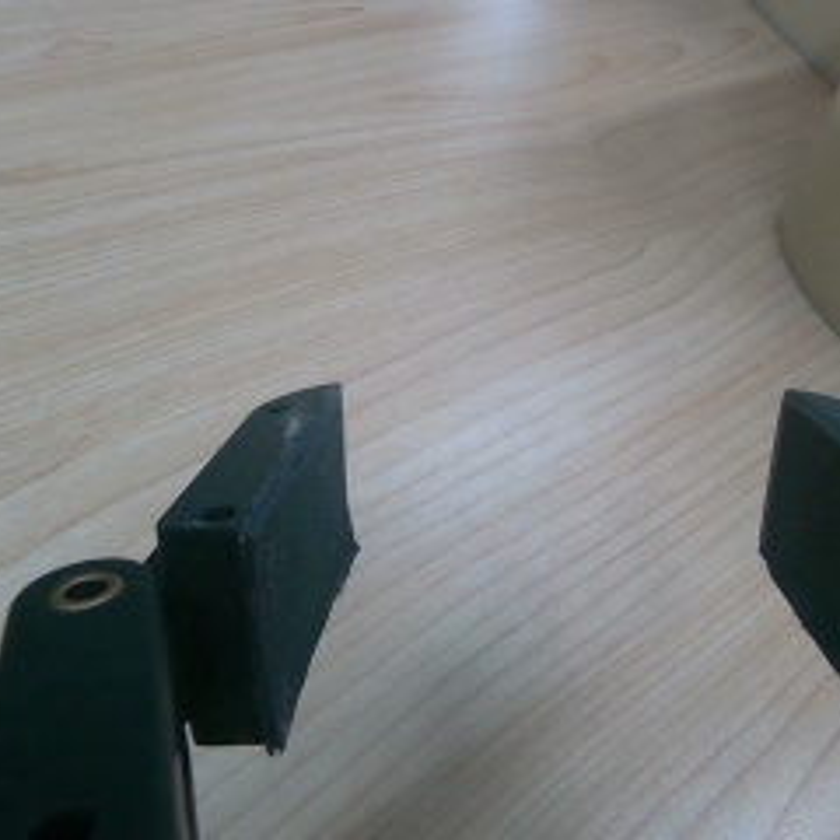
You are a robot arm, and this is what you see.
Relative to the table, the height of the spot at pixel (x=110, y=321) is 0mm.
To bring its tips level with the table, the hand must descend 44mm.
